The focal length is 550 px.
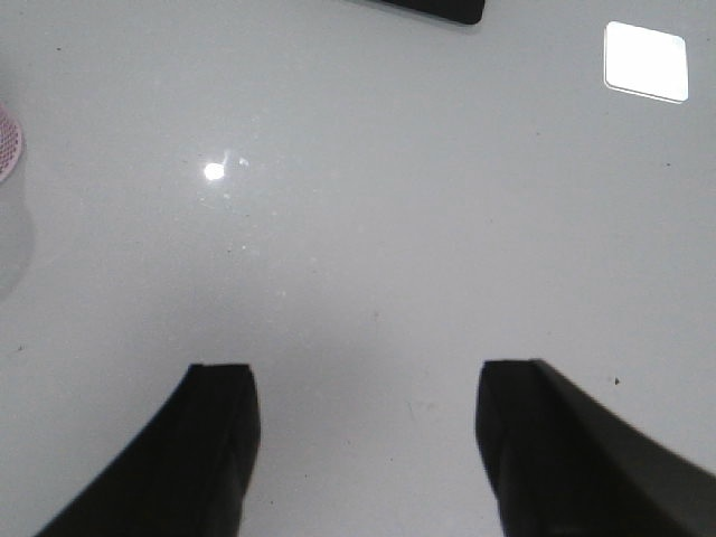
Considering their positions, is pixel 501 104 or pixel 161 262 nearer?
pixel 161 262

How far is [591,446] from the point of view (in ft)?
0.260

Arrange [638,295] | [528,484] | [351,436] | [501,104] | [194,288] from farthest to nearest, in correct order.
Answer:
[501,104], [638,295], [194,288], [351,436], [528,484]

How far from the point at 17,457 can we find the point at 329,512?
0.164 metres

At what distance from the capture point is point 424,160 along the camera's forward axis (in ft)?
1.269

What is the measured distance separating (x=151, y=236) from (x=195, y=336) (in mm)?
71

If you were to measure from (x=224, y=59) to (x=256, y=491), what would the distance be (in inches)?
11.56

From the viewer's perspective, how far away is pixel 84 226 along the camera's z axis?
0.342m

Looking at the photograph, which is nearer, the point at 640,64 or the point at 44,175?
the point at 44,175

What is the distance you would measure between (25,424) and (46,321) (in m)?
0.056

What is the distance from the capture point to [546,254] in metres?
0.366

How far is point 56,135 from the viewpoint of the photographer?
0.365m

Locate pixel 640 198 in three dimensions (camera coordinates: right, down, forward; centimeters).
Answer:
(20.2, -4.0, 39.2)

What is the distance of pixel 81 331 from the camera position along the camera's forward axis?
1.036 feet

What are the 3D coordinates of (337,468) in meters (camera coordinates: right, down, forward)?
(-0.009, 0.115, 0.300)

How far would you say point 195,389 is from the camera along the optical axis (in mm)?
98

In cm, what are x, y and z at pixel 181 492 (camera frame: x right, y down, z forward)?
(-2.4, 3.2, 7.6)

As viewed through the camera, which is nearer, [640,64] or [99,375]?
[99,375]

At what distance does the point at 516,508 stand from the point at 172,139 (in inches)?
13.45

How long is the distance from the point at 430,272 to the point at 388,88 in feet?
0.485

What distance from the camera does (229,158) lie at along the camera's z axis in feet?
1.220

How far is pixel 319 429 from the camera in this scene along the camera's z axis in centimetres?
30.7

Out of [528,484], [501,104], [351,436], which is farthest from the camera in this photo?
[501,104]
